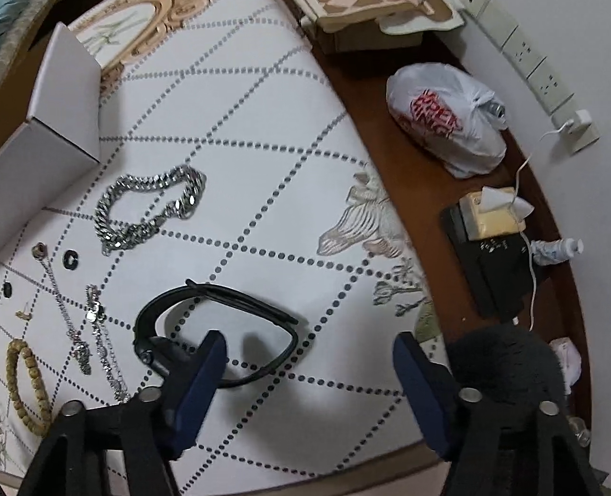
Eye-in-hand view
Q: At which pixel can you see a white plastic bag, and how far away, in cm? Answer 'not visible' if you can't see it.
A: (447,118), 44.6 cm
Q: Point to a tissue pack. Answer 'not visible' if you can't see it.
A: (494,215)
